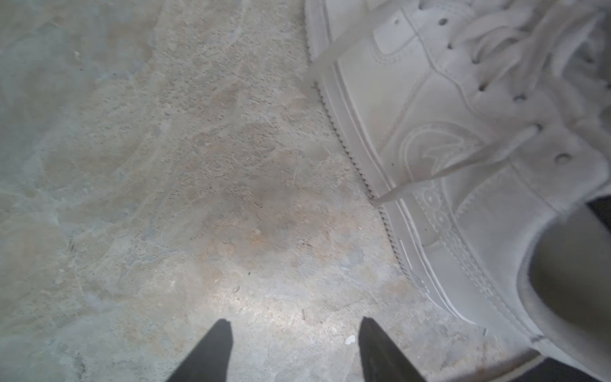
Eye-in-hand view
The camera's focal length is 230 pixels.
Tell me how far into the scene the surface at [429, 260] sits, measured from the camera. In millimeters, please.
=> 149
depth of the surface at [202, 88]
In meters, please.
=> 0.152
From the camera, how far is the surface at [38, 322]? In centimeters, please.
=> 13.2
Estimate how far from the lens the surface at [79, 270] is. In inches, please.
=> 5.4
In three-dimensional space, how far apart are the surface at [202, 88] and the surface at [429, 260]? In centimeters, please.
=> 18.4
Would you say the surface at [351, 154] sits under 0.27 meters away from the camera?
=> yes
